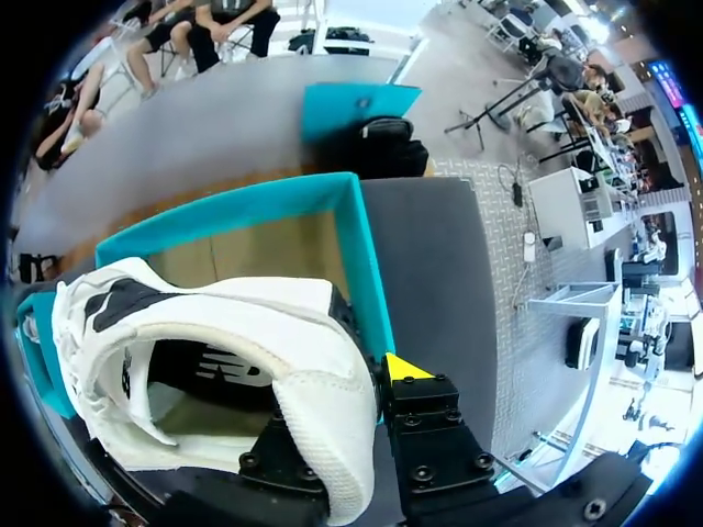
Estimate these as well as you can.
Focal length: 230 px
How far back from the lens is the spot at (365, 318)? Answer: 12.5 in
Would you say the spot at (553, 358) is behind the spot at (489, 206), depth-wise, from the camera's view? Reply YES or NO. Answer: YES
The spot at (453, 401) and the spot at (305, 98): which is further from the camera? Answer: The spot at (305, 98)
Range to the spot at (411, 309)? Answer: 16.2 in
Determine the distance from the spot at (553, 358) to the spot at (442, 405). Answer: 106.8 in
